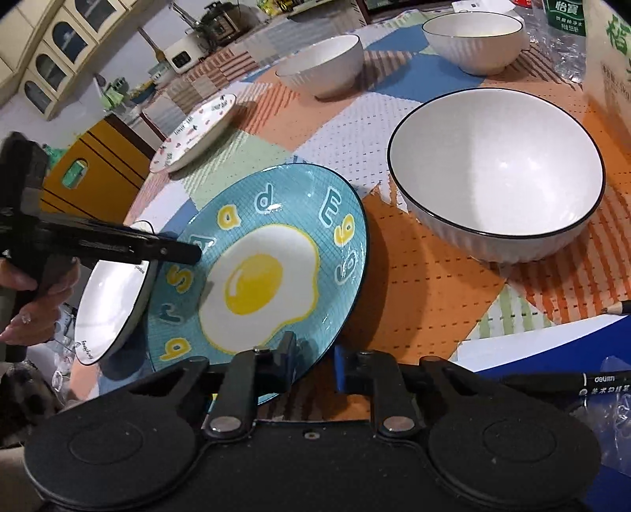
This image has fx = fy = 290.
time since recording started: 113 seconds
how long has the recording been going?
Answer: 113 seconds
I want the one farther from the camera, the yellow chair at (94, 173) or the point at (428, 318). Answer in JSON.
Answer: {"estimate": "yellow chair at (94, 173)"}
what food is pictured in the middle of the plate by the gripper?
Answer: a fried egg
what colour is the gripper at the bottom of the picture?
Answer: black
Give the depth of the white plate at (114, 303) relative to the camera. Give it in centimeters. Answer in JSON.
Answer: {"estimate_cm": 33.8}
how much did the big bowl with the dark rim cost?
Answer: i can't tell its price from the photo.
